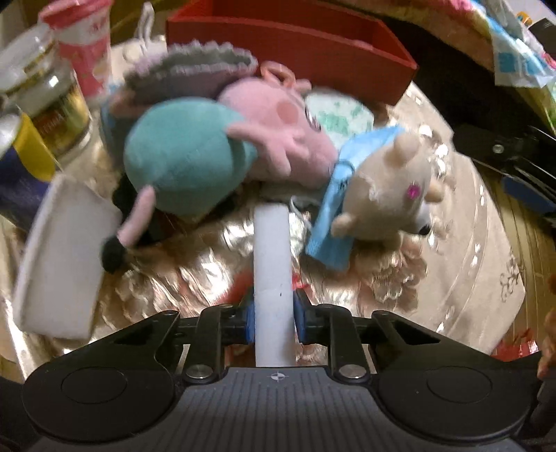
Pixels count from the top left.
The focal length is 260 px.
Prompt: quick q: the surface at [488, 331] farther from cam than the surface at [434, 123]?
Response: no

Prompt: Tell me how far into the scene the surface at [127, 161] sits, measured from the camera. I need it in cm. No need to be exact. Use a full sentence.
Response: From the viewpoint of this photo, the surface at [127, 161] is 13 centimeters away.

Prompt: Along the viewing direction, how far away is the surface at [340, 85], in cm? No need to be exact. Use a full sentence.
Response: From where the picture was taken, the surface at [340, 85] is about 26 centimeters away.

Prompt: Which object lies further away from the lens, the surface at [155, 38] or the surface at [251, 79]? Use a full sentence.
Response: Between the surface at [155, 38] and the surface at [251, 79], the object deeper in the scene is the surface at [155, 38].

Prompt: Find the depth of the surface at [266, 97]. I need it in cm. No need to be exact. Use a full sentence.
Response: Seen from the camera, the surface at [266, 97] lies at a depth of 15 centimeters.

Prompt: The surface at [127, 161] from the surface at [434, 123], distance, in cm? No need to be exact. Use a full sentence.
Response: Measured in 3D, the distance from the surface at [127, 161] to the surface at [434, 123] is 39 centimeters.

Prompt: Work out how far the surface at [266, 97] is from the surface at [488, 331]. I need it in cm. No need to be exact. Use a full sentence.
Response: The segment joining the surface at [266, 97] and the surface at [488, 331] has a length of 33 centimeters.

